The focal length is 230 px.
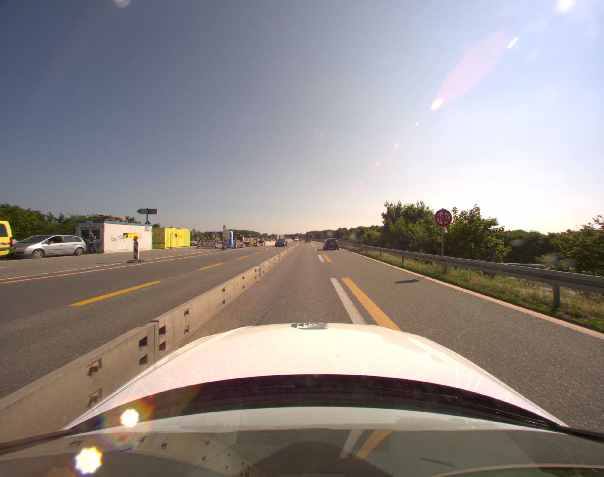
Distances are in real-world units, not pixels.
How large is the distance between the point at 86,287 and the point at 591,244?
63.3 feet

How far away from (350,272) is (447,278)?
3.60 metres

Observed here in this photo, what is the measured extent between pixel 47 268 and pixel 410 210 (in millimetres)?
29550

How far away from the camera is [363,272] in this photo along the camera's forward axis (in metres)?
10.1

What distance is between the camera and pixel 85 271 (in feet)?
31.5

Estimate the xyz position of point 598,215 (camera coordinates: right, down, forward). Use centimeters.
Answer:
(1223, -89, 945)

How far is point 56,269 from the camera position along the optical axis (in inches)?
401

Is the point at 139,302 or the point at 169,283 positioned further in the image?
the point at 169,283

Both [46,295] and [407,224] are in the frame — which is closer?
[46,295]

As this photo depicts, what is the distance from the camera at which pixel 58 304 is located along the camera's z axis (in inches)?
213

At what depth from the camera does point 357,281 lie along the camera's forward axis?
26.1 feet

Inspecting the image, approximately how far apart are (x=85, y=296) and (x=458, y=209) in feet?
63.2

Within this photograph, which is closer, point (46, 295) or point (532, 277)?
point (532, 277)

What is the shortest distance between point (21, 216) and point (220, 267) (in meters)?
59.7

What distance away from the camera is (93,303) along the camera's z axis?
5.44 meters

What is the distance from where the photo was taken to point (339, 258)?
652 inches

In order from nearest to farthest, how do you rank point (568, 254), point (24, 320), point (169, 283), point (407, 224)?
point (24, 320)
point (169, 283)
point (568, 254)
point (407, 224)

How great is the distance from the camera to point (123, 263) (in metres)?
12.6

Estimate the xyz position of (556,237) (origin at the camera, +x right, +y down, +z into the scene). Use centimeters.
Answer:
(1250, 0, 1131)

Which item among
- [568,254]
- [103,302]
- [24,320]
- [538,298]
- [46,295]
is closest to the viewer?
[24,320]

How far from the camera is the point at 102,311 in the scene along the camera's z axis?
488 centimetres

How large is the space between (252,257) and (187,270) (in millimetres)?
8072

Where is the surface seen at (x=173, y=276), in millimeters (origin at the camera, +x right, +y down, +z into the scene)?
(-5555, 1637, 9477)
